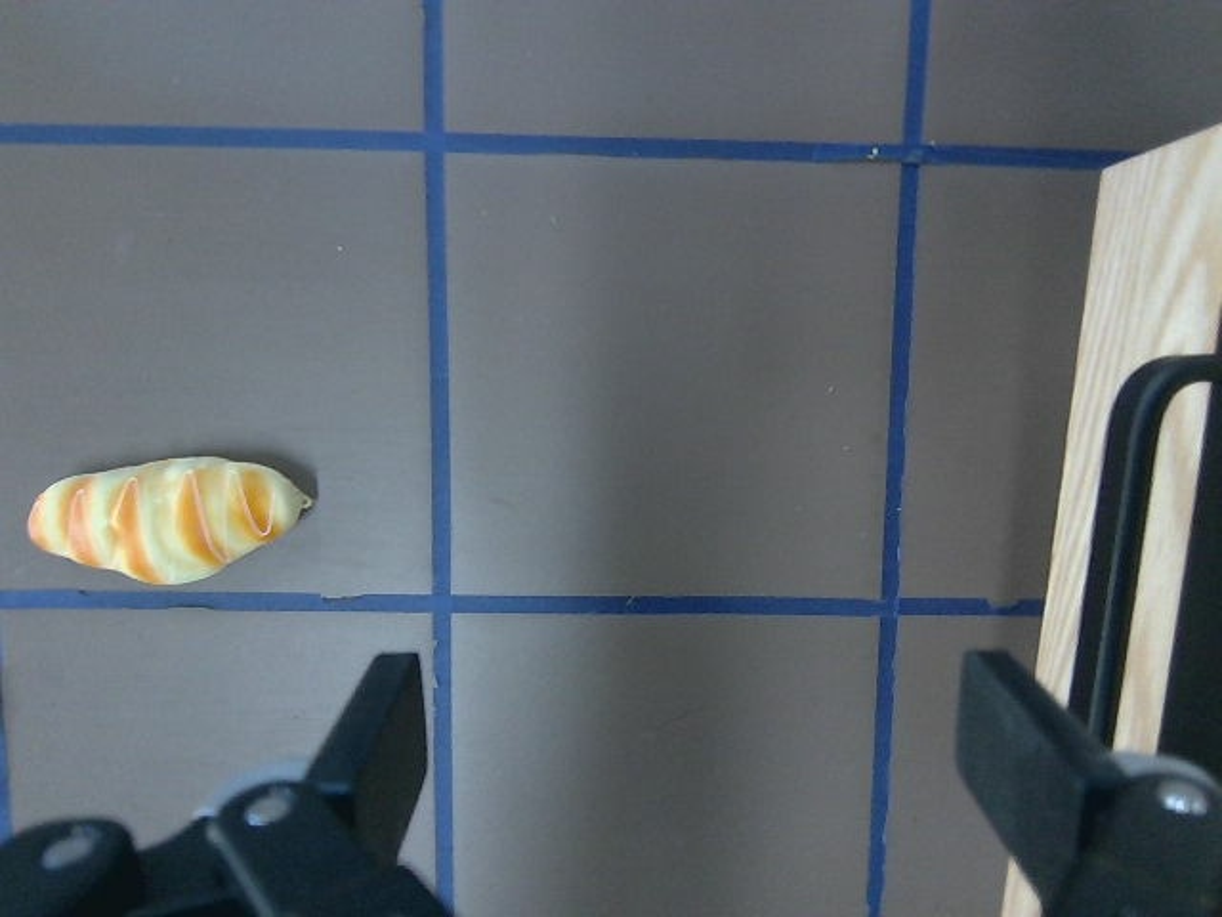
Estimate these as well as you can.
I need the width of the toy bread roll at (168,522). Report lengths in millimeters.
About 60 millimeters.
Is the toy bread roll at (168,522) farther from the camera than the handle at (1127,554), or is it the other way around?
The toy bread roll.
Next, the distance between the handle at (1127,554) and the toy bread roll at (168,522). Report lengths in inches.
About 15.6 inches.
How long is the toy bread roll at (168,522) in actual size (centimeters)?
About 13.4 centimeters.
